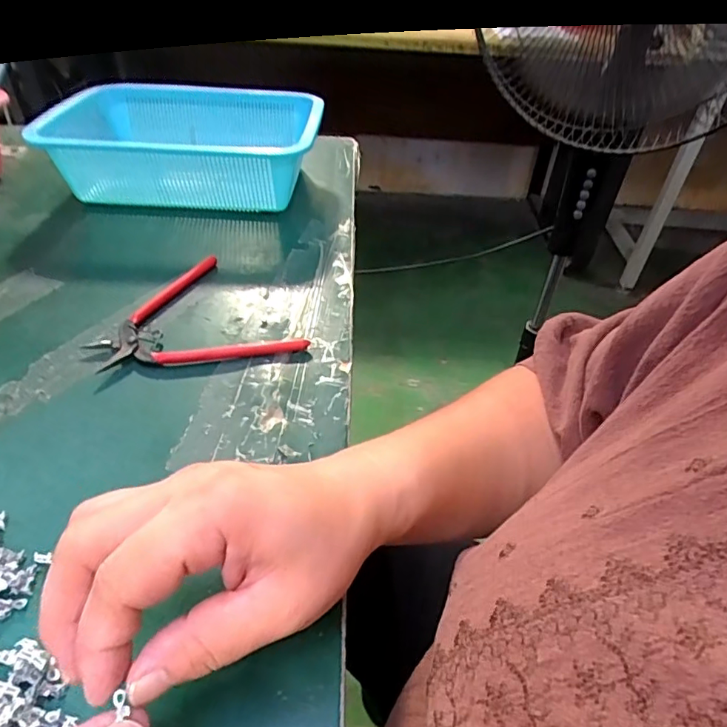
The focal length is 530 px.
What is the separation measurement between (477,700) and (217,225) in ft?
1.491

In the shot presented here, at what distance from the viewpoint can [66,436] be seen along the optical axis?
0.312 meters

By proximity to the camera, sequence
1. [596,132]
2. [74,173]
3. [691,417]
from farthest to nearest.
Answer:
[596,132]
[74,173]
[691,417]

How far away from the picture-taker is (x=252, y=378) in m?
0.349

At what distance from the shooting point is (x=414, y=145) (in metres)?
2.206

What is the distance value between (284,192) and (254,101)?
15.9 cm

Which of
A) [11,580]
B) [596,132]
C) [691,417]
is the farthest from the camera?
[596,132]

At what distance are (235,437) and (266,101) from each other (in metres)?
0.429

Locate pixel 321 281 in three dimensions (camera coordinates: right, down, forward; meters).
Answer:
(-0.035, -0.069, 0.443)

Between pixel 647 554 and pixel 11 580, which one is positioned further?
pixel 11 580

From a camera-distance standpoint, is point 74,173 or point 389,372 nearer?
point 74,173

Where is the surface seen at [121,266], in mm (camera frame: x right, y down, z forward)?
(-208, -83, 454)

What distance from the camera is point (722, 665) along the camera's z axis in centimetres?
11.9

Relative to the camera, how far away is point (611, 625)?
143 mm

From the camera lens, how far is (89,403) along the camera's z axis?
1.088 feet

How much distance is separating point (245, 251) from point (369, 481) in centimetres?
31.8

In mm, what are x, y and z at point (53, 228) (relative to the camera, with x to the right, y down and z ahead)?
(-288, -126, 490)

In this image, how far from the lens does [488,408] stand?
30.0cm

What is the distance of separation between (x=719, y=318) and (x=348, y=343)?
240 mm

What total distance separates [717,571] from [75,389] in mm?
346

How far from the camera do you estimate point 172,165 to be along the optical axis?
482 mm

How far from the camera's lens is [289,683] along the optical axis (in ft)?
0.711

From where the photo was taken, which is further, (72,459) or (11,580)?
(72,459)
